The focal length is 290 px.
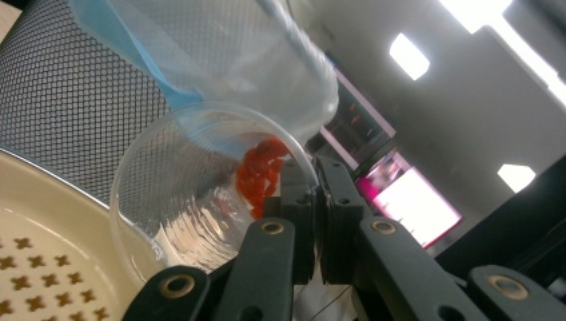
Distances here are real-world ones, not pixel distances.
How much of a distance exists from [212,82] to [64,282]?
0.122m

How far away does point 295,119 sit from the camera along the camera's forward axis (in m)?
0.182

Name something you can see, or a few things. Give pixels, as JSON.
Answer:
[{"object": "mesh bin", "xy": [66, 114]}, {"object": "cup", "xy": [194, 201]}]

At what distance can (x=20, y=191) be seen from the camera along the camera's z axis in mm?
136

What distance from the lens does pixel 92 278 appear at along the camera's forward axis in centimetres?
14.8

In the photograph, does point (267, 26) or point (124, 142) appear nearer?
point (267, 26)

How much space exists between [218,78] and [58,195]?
0.100 m

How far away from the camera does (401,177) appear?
6.397 ft

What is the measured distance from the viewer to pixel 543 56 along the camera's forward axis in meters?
1.655

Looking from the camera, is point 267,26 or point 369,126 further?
point 369,126

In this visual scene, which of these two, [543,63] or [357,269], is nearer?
[357,269]

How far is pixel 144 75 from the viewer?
0.176 metres

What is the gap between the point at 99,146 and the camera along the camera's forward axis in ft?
0.612

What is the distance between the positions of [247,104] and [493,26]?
2198 mm

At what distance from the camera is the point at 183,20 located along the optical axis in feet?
0.496

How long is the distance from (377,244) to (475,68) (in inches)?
93.45

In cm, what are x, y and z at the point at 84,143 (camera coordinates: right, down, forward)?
(-12.6, -1.0, 18.4)

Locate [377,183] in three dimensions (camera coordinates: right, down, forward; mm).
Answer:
(636, 159, 1951)
